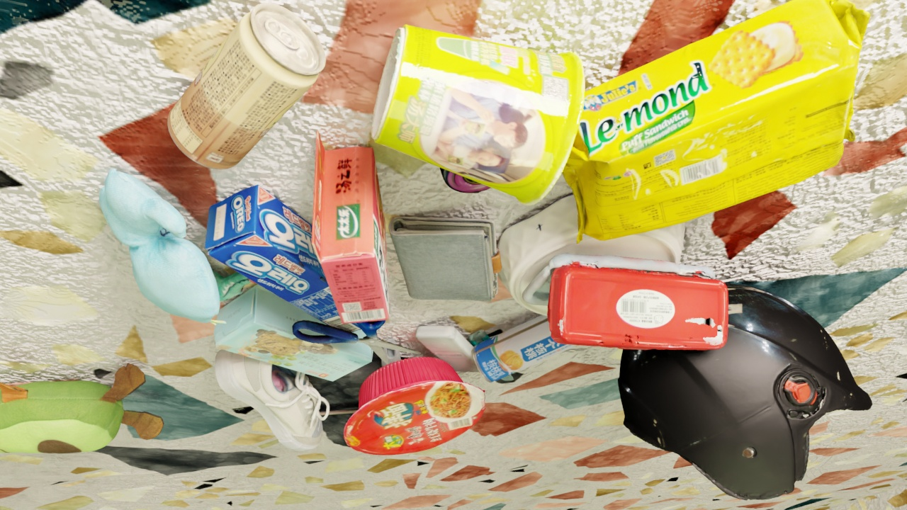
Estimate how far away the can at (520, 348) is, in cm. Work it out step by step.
Opposite edges: (477, 369), (550, 332)
True size across the line of sight ≈ 10.4 cm
Size in the image = √((550 − 477)² + (369 − 332)²) = 82 px
Focal length ≈ 650 px
Depth = focal length × true size / size in the image = 650 × 10.4 / 82 = 82.4 cm
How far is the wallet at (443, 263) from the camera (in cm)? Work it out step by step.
Opposite edges: (395, 253), (496, 253)
True size across the line of sight ≈ 10.4 cm
Size in the image = 496 − 395 = 101 px
Depth = focal length × true size / size in the image = 650 × 10.4 / 101 = 66.9 cm
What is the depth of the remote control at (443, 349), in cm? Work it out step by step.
Opposite edges: (422, 325), (476, 371)
True size across the line of sight ≈ 9.4 cm
Size in the image = √((476 − 422)² + (371 − 325)²) = 71 px
Depth = focal length × true size / size in the image = 650 × 9.4 / 71 = 86.1 cm
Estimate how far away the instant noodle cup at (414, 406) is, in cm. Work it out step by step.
Opposite edges: (348, 419), (485, 406)
True size across the line of sight ≈ 18.6 cm
Size in the image = √((485 − 348)² + (419 − 406)²) = 138 px
Depth = focal length × true size / size in the image = 650 × 18.6 / 138 = 87.6 cm
